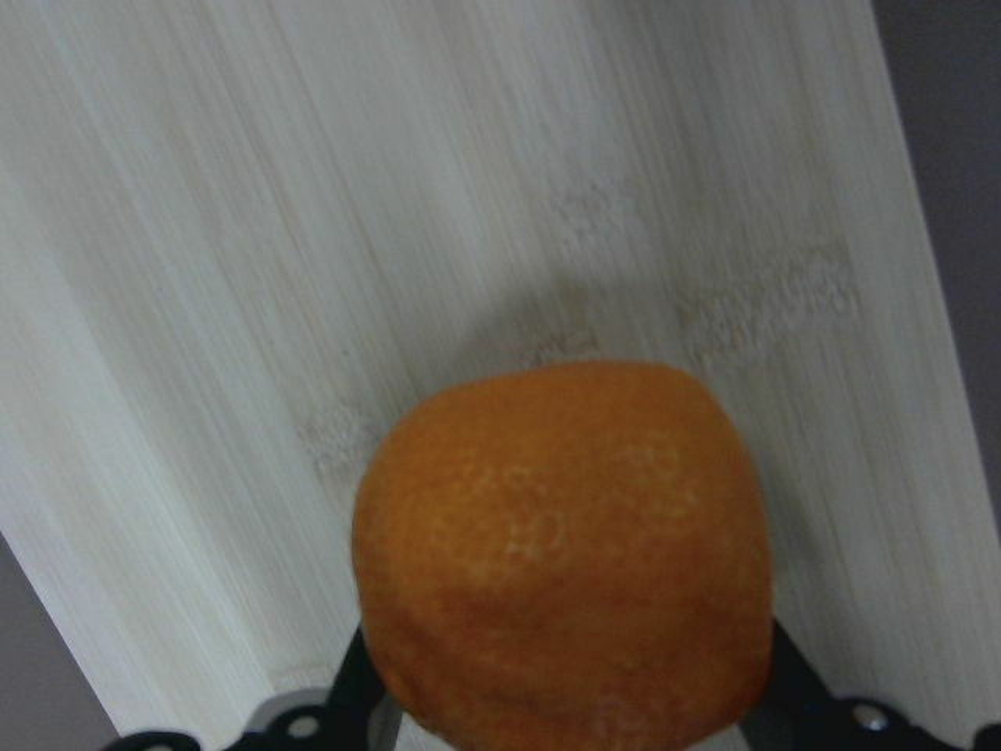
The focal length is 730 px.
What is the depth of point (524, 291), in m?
0.164
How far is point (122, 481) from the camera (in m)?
0.187
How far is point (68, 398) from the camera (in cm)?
18.2
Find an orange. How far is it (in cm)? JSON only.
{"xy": [560, 546], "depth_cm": 11.9}
